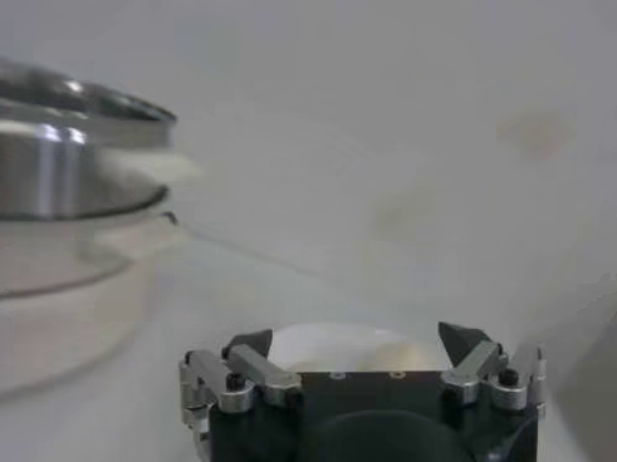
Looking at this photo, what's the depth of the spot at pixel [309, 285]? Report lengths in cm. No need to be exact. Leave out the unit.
67

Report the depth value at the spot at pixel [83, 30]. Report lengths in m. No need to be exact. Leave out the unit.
0.70

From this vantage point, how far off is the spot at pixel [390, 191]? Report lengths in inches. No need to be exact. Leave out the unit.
25

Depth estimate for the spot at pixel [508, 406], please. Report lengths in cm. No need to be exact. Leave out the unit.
14

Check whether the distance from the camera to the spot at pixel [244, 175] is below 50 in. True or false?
true

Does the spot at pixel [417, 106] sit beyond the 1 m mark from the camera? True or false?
false

